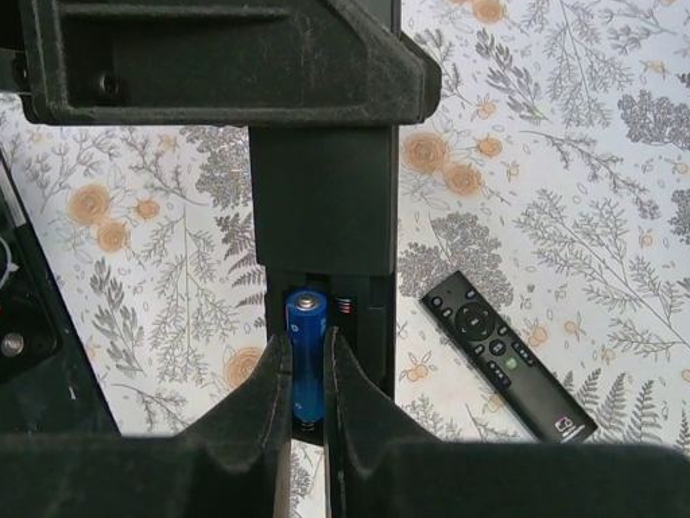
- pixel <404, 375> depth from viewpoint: 41 centimetres
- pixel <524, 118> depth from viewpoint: 47 centimetres
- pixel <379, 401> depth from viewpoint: 9 centimetres
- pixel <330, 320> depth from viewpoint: 14 centimetres
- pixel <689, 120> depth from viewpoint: 46 centimetres
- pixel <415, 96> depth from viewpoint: 11 centimetres
